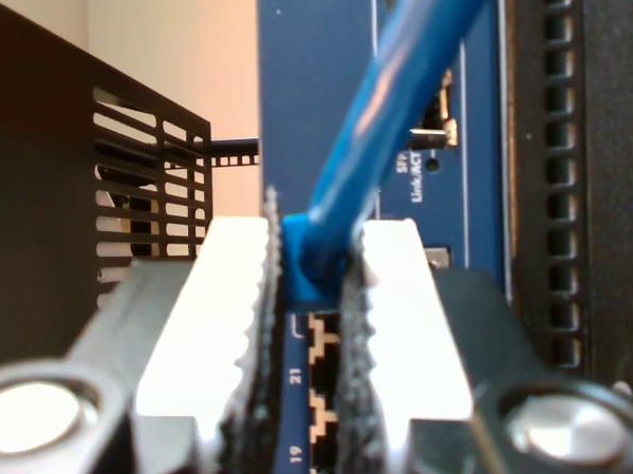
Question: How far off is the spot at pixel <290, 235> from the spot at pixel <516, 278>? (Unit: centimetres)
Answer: ~3.8 cm

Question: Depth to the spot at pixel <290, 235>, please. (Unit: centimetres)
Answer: ~10.9 cm

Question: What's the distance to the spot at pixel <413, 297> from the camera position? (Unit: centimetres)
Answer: ~8.6 cm

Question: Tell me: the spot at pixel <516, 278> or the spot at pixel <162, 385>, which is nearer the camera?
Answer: The spot at pixel <162, 385>

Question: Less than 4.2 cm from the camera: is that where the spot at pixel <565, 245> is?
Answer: No

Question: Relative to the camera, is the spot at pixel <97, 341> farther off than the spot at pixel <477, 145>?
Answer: No

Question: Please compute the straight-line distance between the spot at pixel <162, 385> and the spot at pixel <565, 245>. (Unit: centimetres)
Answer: ~6.8 cm

